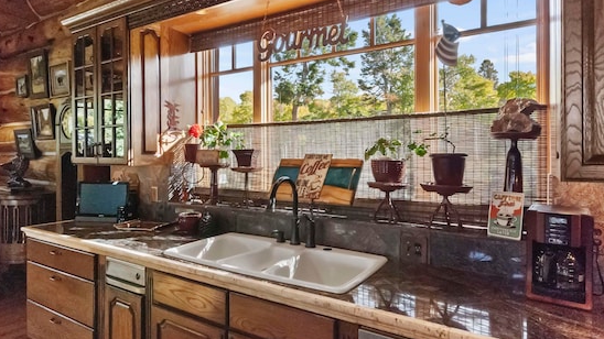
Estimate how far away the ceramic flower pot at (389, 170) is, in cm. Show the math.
Edges: (370, 166), (404, 166)
Physical size ≈ 15.6 cm
Apparent size = 404 − 370 = 34 px
Focal length ≈ 380 px
Distance from the camera = focal length × physical size ÷ apparent size = 380 × 15.6 ÷ 34 = 174.4 cm
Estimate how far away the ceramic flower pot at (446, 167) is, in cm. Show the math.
Edges: (429, 155), (467, 155)
Physical size ≈ 15.6 cm
Apparent size = 467 − 429 = 38 px
Distance from the camera = focal length × physical size ÷ apparent size = 380 × 15.6 ÷ 38 = 156.0 cm
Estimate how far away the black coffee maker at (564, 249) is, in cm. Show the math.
Edges: (559, 205), (559, 304)
Physical size ≈ 29.8 cm
Apparent size = 304 − 205 = 99 px
Distance from the camera = focal length × physical size ÷ apparent size = 380 × 29.8 ÷ 99 = 114.4 cm
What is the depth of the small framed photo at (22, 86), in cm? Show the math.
Edges: (21, 75), (22, 98)
Physical size ≈ 23.0 cm
Apparent size = √((22 − 21)² + (98 − 75)²) = 23 px
Distance from the camera = focal length × physical size ÷ apparent size = 380 × 23.0 ÷ 23 = 380.0 cm
